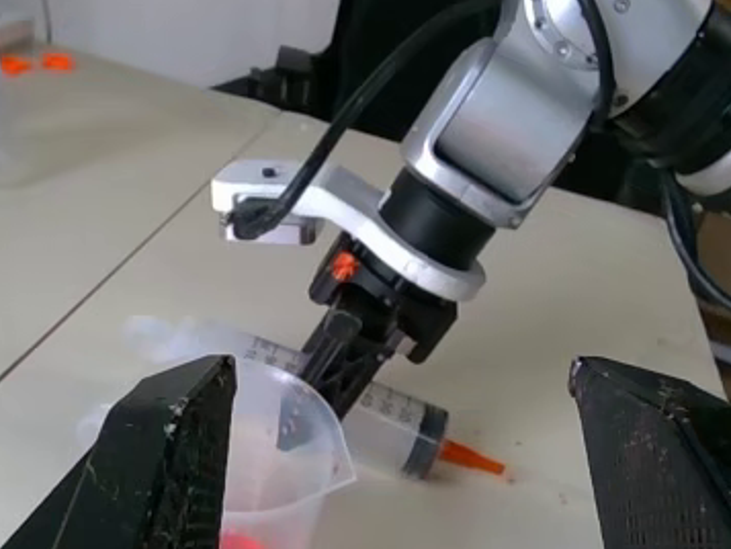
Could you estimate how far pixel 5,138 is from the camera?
I'd say 0.54 m.
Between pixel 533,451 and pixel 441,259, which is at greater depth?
Farther: pixel 533,451
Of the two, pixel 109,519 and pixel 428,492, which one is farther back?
Looks like pixel 428,492.
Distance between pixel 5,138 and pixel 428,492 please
Straight line: 0.37 m.
